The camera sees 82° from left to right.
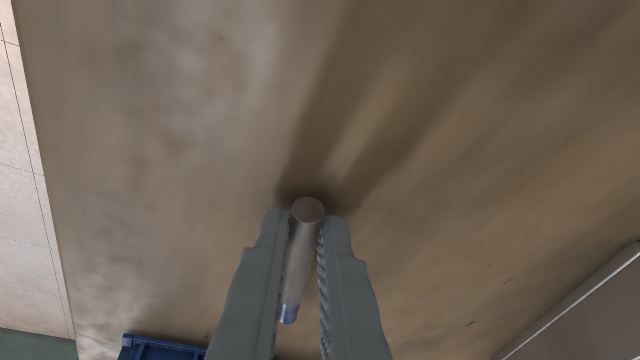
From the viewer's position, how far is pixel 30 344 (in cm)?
270.8

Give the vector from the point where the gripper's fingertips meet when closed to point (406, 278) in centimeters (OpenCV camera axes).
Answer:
(5.8, 3.5, 4.9)

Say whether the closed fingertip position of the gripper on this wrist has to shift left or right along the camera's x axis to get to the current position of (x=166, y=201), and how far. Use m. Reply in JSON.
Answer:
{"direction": "left", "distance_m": 0.065}

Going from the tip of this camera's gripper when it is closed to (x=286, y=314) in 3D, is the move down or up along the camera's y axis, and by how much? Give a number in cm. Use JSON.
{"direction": "down", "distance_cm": 5.7}

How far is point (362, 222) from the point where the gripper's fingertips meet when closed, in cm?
3.0

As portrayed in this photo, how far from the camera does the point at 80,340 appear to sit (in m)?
0.309

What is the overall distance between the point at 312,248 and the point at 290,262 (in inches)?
0.62

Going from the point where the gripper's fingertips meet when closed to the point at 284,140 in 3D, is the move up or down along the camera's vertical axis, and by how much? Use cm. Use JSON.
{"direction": "up", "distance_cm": 3.8}

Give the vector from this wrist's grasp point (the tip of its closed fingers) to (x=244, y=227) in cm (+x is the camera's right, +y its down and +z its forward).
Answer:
(-3.1, 0.2, 1.9)

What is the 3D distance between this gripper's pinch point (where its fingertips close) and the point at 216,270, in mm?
80

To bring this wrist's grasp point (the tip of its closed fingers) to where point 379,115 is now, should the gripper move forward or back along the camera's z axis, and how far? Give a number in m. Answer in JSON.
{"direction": "back", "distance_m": 0.033}

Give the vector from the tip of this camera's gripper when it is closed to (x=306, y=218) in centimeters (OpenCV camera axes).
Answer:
(0.2, -0.7, -1.8)

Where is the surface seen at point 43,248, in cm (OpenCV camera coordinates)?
(-142.1, 35.2, 190.1)

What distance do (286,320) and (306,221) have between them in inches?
4.06

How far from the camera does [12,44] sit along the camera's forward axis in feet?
3.582

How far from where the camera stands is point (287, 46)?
116 mm

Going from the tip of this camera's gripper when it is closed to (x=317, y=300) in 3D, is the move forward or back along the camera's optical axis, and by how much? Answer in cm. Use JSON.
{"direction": "forward", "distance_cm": 7.4}

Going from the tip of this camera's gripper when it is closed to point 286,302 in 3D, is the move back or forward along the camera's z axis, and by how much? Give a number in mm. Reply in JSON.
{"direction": "forward", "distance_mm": 37}

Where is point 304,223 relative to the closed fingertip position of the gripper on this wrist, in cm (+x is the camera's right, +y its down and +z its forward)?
(0.1, -0.5, -1.9)
